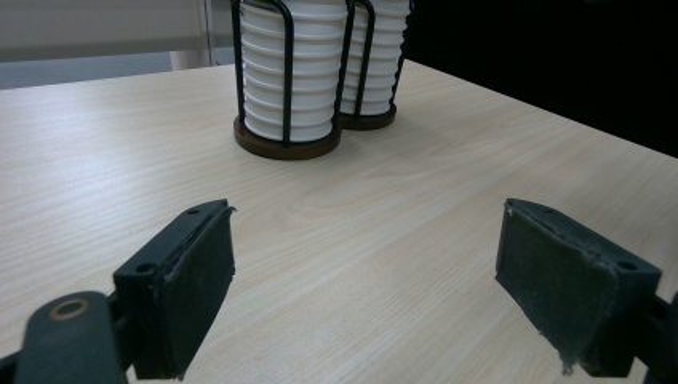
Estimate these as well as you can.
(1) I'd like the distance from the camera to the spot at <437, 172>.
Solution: 12.5 inches
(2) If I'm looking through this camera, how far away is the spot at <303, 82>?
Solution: 11.0 inches
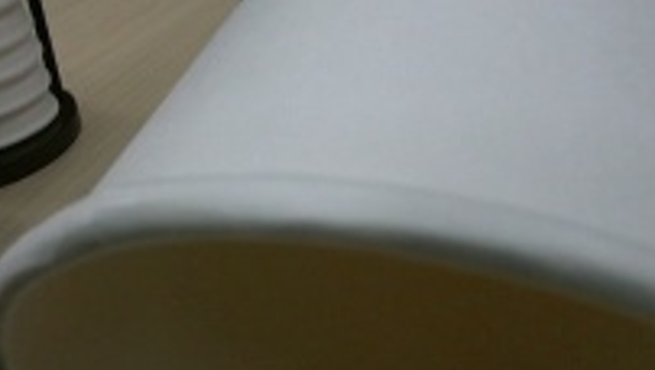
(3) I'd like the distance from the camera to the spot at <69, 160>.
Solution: 13.7 inches
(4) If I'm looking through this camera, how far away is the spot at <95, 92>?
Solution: 16.2 inches
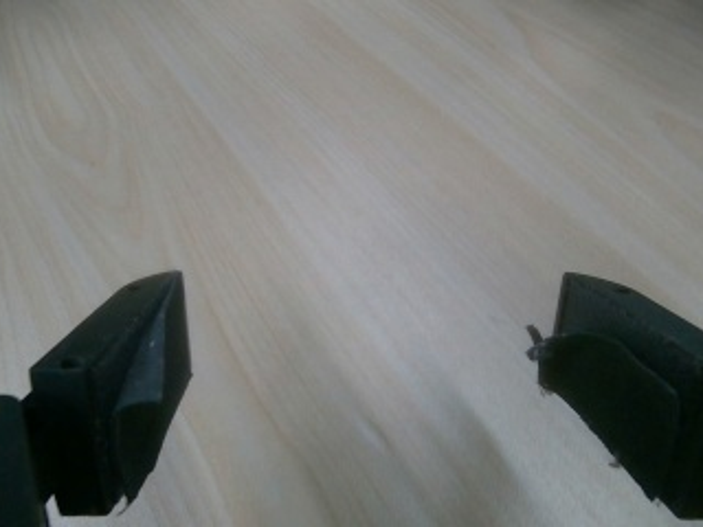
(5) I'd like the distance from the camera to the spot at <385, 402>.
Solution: 5.2 inches
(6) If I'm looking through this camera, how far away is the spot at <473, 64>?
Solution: 8.3 inches
